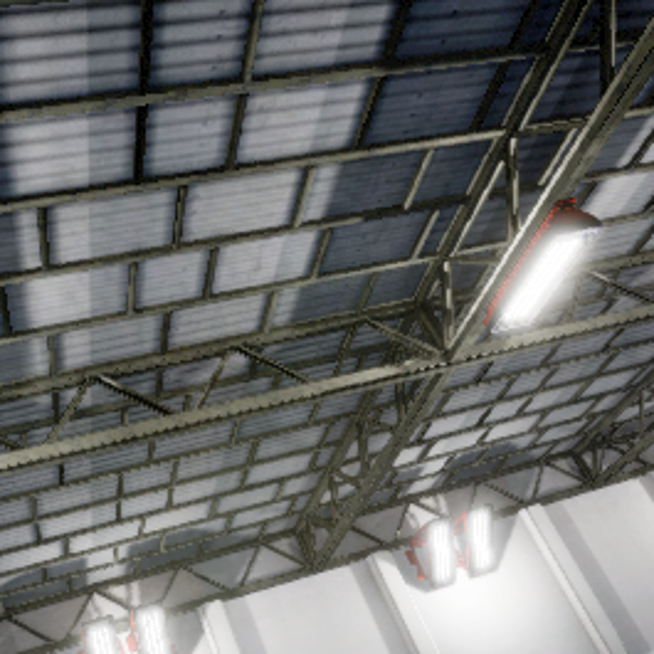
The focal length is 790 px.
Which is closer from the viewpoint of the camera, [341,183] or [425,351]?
[341,183]

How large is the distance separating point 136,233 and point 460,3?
365 centimetres

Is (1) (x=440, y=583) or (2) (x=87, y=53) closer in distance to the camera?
(2) (x=87, y=53)

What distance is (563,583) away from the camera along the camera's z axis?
1802cm

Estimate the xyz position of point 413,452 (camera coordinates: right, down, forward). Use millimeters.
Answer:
(1719, 2687, 16589)

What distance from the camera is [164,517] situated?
46.3 ft

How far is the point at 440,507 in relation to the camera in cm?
1873

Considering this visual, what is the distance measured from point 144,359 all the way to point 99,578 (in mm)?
7435

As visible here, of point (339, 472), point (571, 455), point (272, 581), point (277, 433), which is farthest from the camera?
point (571, 455)

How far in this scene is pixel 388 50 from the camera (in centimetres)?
803

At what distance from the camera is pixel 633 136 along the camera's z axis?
1102 centimetres

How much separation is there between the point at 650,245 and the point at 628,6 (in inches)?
205

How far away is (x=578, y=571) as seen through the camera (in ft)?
59.8

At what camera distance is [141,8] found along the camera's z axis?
6.60m

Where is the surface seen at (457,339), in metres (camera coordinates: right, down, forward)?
(1.65, 0.26, 10.98)

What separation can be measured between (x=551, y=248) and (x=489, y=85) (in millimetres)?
1782

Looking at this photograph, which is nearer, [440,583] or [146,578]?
[146,578]

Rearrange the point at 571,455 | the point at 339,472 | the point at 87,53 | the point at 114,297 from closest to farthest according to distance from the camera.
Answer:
the point at 87,53 < the point at 114,297 < the point at 339,472 < the point at 571,455

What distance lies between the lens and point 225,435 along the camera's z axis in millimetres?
12627

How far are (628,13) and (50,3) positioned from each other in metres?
5.88

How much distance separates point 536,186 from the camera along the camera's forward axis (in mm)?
10799

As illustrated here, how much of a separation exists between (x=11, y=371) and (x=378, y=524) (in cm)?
1097

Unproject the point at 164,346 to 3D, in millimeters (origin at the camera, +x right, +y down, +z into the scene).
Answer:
(-2086, 280, 9946)
